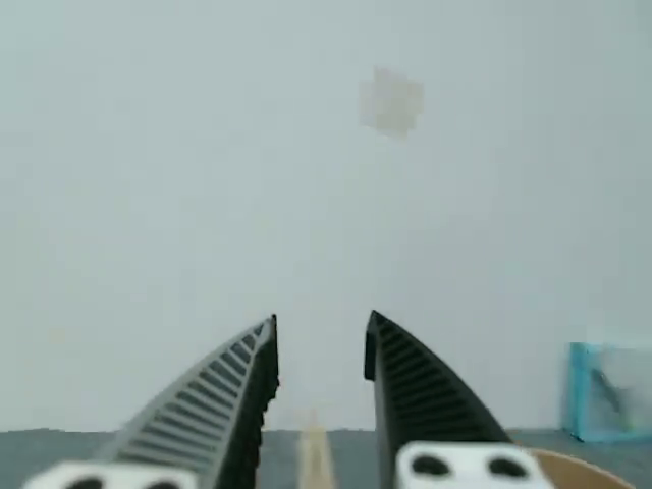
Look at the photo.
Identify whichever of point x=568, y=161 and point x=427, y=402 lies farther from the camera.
Point x=568, y=161 is more distant.
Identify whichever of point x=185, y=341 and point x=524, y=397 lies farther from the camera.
Point x=524, y=397 is more distant.
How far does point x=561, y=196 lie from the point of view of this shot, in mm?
Roughly 526 millimeters.
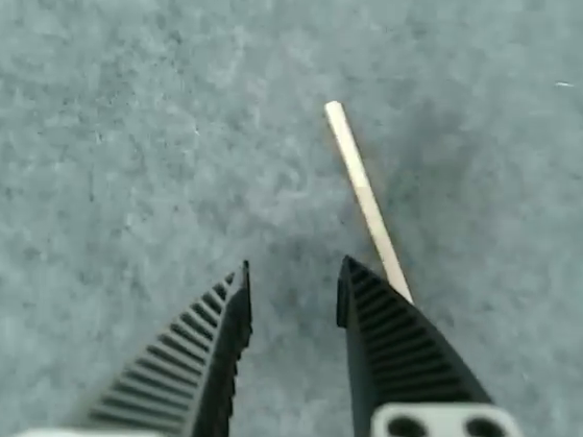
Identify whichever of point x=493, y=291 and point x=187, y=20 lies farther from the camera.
Point x=493, y=291 is more distant.
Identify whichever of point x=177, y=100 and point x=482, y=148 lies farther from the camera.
Point x=482, y=148 is more distant.
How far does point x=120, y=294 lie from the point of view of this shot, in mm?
Roughly 162 millimeters.
